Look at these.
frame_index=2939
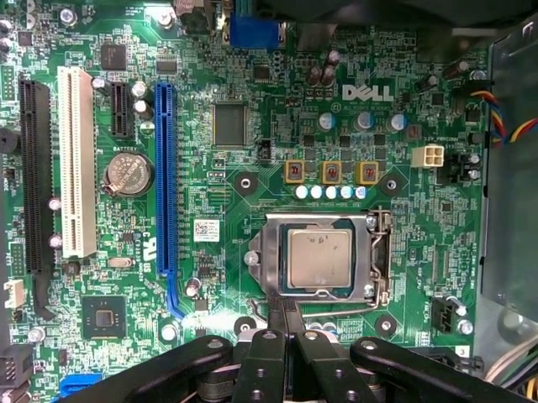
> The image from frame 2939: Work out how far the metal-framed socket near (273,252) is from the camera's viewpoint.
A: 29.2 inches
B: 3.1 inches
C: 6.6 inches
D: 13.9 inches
C
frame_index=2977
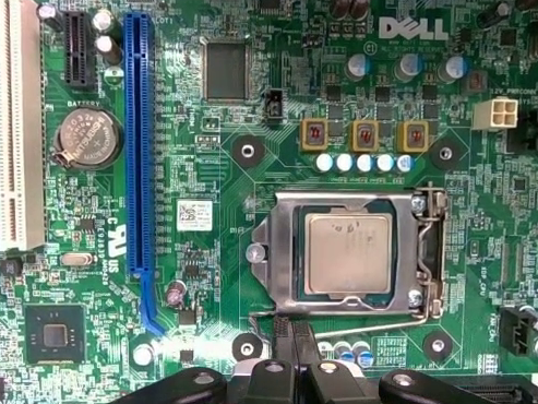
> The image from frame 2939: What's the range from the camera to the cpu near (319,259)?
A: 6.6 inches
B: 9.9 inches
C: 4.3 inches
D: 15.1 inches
A
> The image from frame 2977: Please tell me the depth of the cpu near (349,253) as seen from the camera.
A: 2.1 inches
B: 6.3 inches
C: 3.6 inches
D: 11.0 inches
B
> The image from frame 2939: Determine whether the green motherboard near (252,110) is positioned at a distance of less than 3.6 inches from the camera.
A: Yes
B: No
B
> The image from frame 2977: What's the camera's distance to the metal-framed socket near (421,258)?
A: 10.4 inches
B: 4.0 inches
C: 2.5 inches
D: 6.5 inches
D
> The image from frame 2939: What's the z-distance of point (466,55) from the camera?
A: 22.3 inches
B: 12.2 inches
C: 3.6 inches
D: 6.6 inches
D
